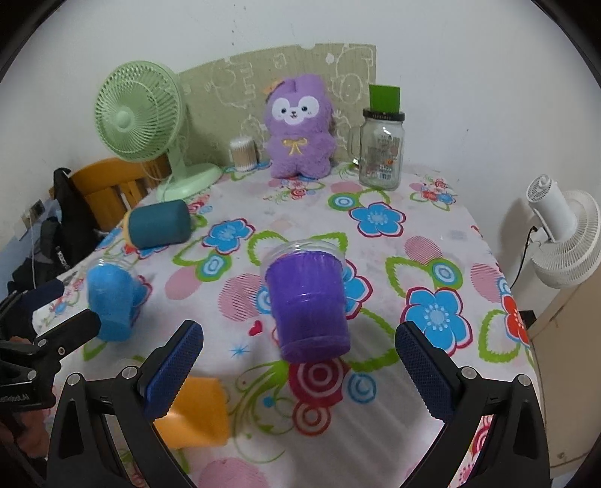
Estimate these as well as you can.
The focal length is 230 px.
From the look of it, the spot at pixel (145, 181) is 61.6 cm from the camera.
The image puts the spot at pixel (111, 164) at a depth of 53.4 cm.
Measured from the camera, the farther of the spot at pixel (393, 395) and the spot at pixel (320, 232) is the spot at pixel (320, 232).
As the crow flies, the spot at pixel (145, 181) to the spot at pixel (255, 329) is 70.0 cm.
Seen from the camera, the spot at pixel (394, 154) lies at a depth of 33.3 cm.
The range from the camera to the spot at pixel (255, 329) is 20.7 cm.
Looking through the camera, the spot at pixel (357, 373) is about 16.8 cm away.
